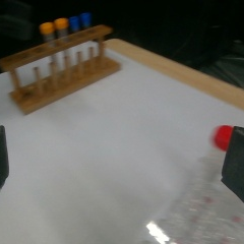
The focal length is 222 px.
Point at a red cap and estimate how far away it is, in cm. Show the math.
Location: (224, 136)
Edges: (218, 148), (225, 125)
Size in pixels = √((225 - 218)² + (148 - 125)²) = 24 px
True size ≈ 1.9 cm
Depth = focal length × true size / size in pixels = 222 × 1.9 / 24 = 17.6 cm
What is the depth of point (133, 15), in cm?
153.0
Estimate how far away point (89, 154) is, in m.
0.328
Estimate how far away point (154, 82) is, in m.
0.457
